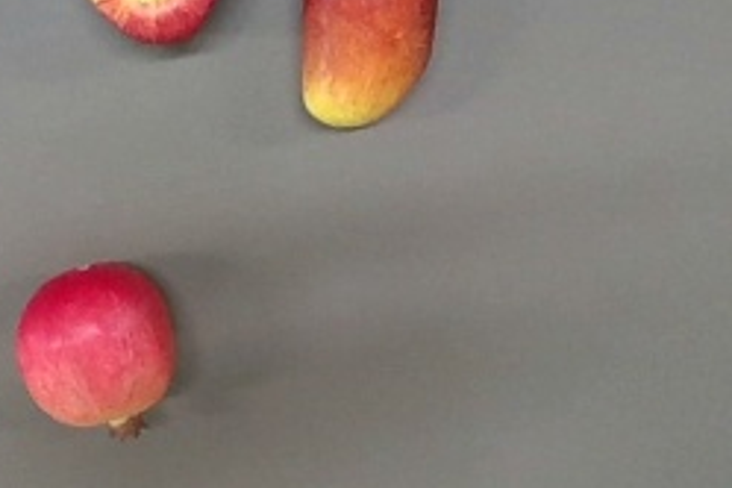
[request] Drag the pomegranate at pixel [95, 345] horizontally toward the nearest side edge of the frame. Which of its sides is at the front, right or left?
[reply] left
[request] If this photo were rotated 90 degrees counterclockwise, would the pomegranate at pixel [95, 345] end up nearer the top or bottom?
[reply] bottom
